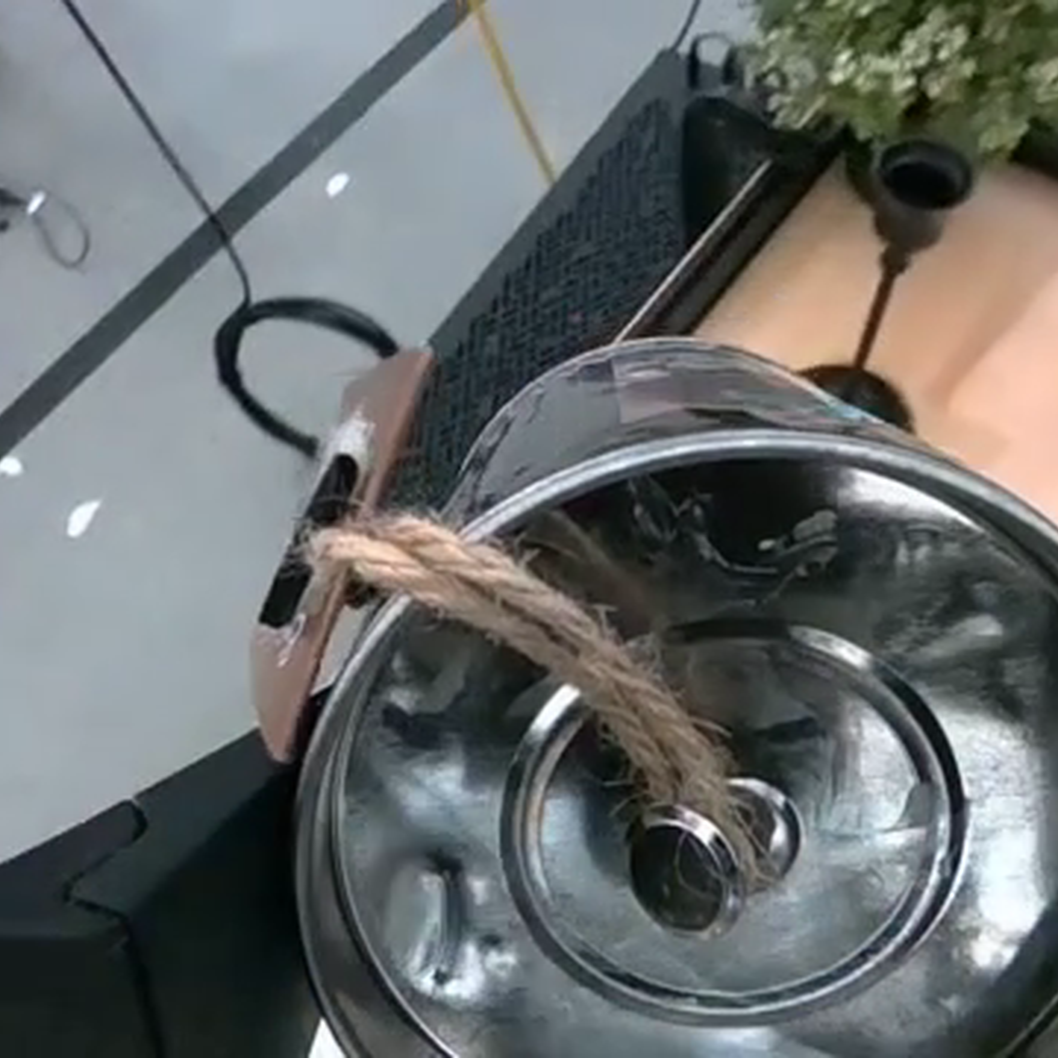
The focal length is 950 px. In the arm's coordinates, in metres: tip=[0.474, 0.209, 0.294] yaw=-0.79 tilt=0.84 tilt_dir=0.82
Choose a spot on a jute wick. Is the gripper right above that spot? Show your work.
Jute wick: pixel (542, 648)
Going straight down, the gripper lands at: (698, 704)
Offset right in the picture ≈ -0.013 m
Offset up in the picture ≈ -0.006 m (as if seen from straight overhead; perspective puts the point's pixel above the landing spot)
Picture right, in the arm's axes = (cos(yaw), sin(yaw)) = (cos(-0.79), sin(-0.79)) = (0.704, -0.710)
Picture up, in the arm's axes = (-sin(yaw), cos(yaw)) = (0.710, 0.704)
Move = offset right * picture right + offset up * picture up = -0.013 * (0.704, -0.710) + (-0.006) * (0.710, 0.704) = (-0.013, 0.005) m
Goal = tip + move = (0.474, 0.209) + (-0.013, 0.005) = (0.461, 0.214) m
Distance to move = sqrt((-0.013)^2 + 0.005^2) = 0.014 m
Lined up (within 0.02 m)? 0.014 < 0.02, so yes
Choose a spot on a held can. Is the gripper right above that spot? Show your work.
Held can: pixel (747, 783)
Going straight down, the gripper lands at: (698, 704)
Offset right in the picture ≈ 0.003 m
Offset up in the picture ≈ -0.014 m
Picture right, in the arm's axes = (cos(yaw), sin(yaw)) = (cos(-0.79), sin(-0.79)) = (0.704, -0.710)
Picture up, in the arm's axes = (-sin(yaw), cos(yaw)) = (0.710, 0.704)
Move = offset right * picture right + offset up * picture up = 0.003 * (0.704, -0.710) + (-0.014) * (0.710, 0.704) = (-0.008, -0.012) m
Goal = tip + move = (0.474, 0.209) + (-0.008, -0.012) = (0.466, 0.197) m
Distance to move = sqrt((-0.008)^2 + (-0.012)^2) = 0.014 m
Lined up (within 0.02 m)? 0.014 < 0.02, so yes
